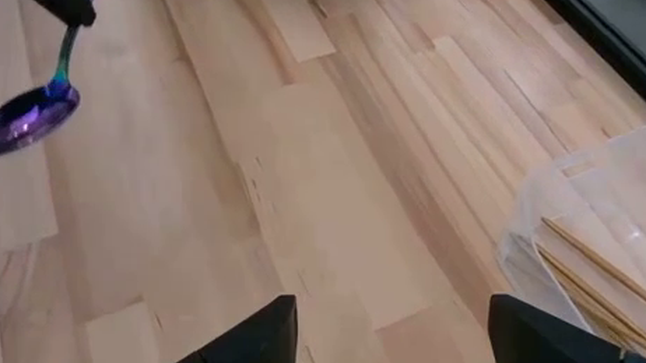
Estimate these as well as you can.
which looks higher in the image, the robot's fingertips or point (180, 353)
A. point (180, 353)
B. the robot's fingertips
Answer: B
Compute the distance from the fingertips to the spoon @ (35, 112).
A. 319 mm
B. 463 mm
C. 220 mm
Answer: C
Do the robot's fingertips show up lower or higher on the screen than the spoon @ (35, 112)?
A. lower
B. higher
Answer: A
